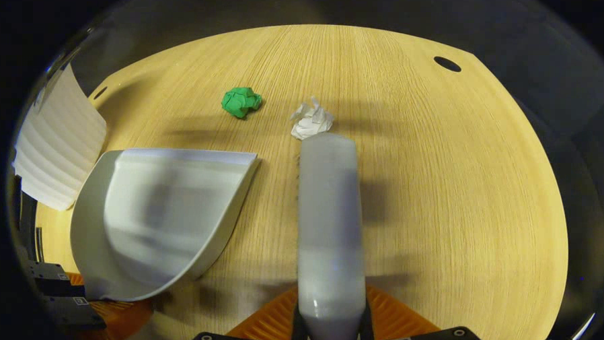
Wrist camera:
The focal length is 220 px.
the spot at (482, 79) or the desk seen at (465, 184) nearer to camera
The desk seen at (465, 184).
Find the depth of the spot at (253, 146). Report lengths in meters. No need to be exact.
0.22 metres.
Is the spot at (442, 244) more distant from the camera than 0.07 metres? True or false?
True.
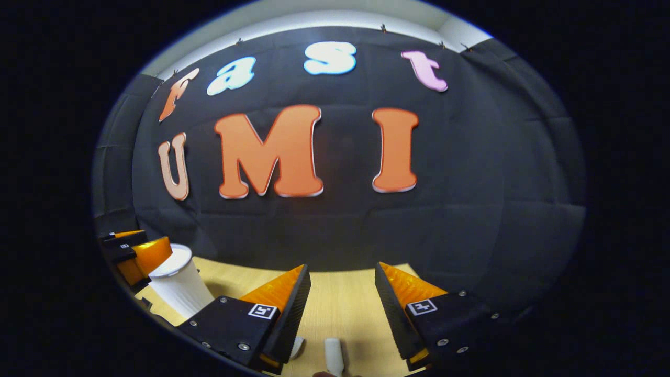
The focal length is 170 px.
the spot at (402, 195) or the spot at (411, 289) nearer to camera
The spot at (411, 289).
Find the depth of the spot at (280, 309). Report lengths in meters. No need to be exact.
0.07 metres.
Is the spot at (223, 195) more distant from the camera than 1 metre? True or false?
False.
